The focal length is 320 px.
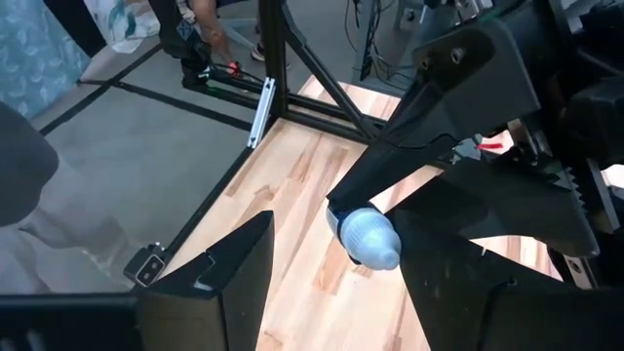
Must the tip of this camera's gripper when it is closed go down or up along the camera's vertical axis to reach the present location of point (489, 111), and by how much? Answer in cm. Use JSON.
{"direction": "up", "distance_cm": 3.8}

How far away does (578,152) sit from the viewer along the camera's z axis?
0.346 ft

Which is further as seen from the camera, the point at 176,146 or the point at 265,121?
the point at 176,146

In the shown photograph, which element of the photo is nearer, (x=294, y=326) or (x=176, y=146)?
(x=294, y=326)

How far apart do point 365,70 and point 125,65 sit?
1.789 meters

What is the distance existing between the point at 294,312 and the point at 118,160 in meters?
1.696

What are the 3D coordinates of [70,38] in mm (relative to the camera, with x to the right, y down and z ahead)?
(-1587, -893, 2088)

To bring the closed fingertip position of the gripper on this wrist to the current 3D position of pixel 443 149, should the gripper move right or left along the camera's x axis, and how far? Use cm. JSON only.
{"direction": "right", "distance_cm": 3.6}

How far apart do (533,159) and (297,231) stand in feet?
1.564

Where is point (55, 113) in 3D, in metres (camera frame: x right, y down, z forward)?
(-1.635, -0.381, 2.020)

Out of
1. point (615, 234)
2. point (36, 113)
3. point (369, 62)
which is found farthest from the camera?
point (36, 113)

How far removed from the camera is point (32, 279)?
735 millimetres

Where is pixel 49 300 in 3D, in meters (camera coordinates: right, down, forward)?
(-0.029, 0.014, 0.035)

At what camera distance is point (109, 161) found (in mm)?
1775

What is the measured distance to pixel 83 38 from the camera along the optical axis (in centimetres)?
222.4

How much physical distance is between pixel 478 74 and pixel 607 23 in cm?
3.7

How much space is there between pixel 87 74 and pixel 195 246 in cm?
238.6

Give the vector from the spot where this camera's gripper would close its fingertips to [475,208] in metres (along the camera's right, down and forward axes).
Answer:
(0.049, -0.006, 0.005)

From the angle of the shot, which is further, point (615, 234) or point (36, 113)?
point (36, 113)

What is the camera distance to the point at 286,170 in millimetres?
656

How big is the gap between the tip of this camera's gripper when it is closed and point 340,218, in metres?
0.010

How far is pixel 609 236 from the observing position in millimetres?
121

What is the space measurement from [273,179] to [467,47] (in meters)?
0.558

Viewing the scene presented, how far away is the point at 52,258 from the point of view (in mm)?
1054

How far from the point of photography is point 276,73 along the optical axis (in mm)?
660

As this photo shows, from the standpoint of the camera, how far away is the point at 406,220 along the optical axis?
4.06 inches

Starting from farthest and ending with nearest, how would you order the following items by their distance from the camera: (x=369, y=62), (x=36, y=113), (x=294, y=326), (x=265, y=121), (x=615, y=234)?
(x=36, y=113)
(x=369, y=62)
(x=265, y=121)
(x=294, y=326)
(x=615, y=234)
